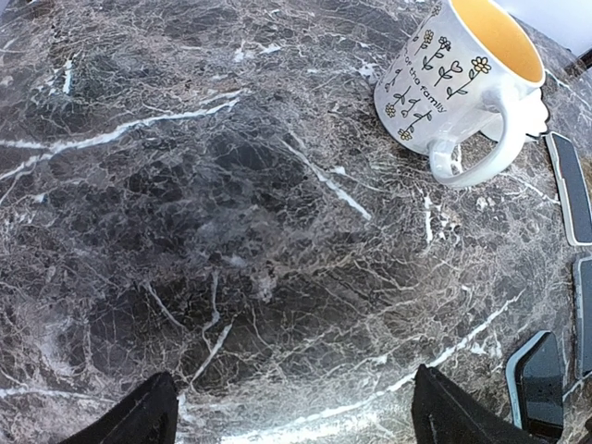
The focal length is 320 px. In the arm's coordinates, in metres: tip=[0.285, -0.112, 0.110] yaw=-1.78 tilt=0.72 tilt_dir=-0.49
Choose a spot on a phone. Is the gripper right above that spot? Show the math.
Phone: pixel (556, 143)
Where the gripper would land: (256, 352)
Gap right in the image ≈ 0.372 m
Gap up in the image ≈ 0.203 m
Image right, in the arm's axes = (cos(yaw), sin(yaw)) = (cos(-1.78), sin(-1.78)) = (-0.208, -0.978)
Image up, in the arm's axes = (-sin(yaw), cos(yaw)) = (0.978, -0.208)
Move = gap right × image right + gap up × image up = 0.372 × (-0.208, -0.978) + 0.203 × (0.978, -0.208) = (0.121, -0.406) m
Target = tip + move = (0.285, -0.112) + (0.121, -0.406) = (0.406, -0.518) m
Length of the move = √(0.121² + (-0.406)²) = 0.424 m
Lined up (within 0.02 m)? 0.424 ≥ 0.02, so no
